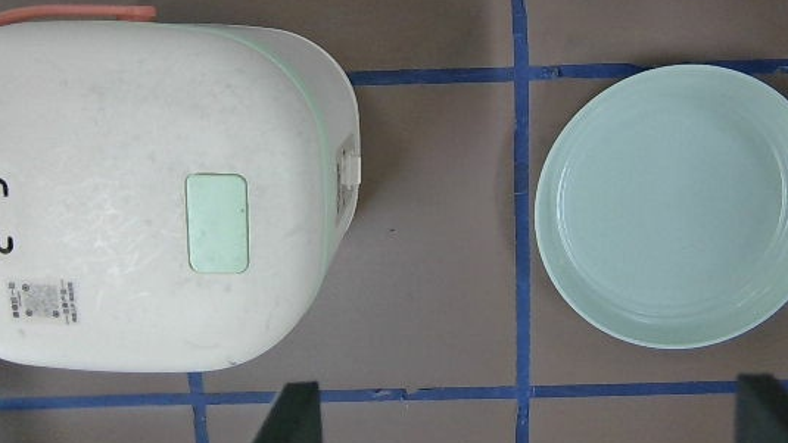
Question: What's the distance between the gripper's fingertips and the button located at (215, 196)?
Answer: 18.6 cm

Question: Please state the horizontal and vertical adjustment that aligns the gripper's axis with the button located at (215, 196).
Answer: 12.4 cm to the left / 2.4 cm up

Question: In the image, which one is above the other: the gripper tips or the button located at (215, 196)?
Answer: the button located at (215, 196)

